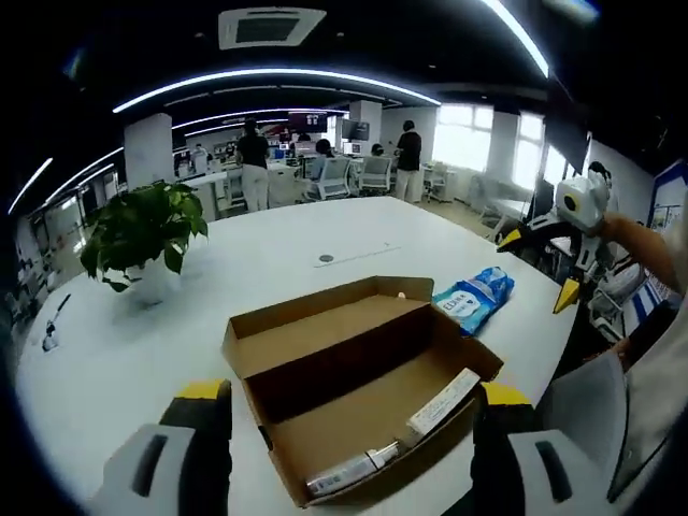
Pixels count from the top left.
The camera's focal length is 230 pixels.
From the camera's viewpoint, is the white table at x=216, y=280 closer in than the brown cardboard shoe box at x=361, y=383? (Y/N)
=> N.
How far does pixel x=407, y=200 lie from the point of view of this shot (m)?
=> About 3.614 m from the camera.
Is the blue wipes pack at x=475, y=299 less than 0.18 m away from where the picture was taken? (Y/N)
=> N.
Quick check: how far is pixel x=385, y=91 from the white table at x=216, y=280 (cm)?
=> The distance is about 550.0 cm.
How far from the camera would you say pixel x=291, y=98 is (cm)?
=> Around 420.9 cm.
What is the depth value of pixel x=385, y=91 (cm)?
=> It's roughly 378.8 cm from the lens.
